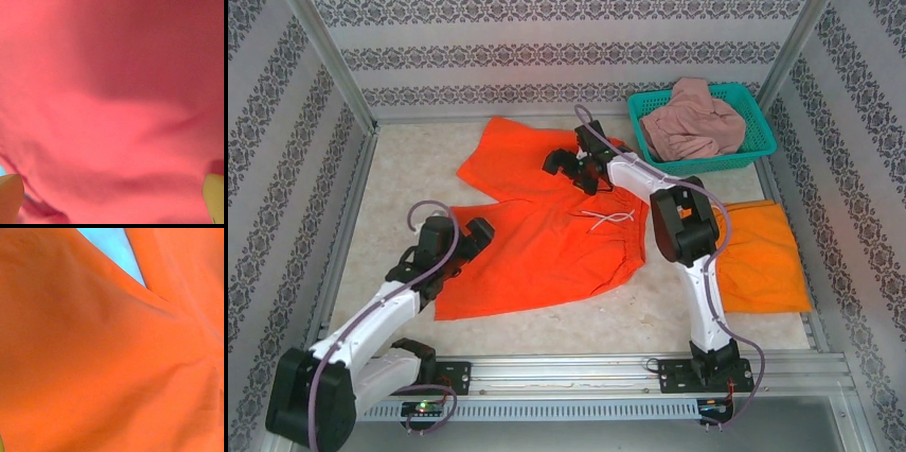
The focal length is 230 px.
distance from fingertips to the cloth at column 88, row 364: 0.10 m.
